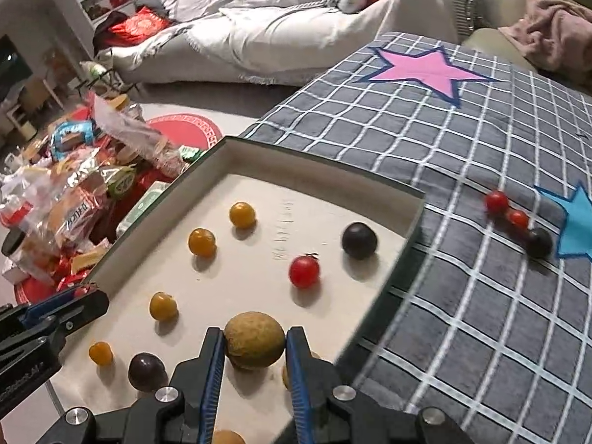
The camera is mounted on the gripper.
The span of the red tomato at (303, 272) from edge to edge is 0.021 meters.
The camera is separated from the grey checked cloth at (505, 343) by 0.143 meters.
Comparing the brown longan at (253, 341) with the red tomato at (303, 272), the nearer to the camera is the brown longan.
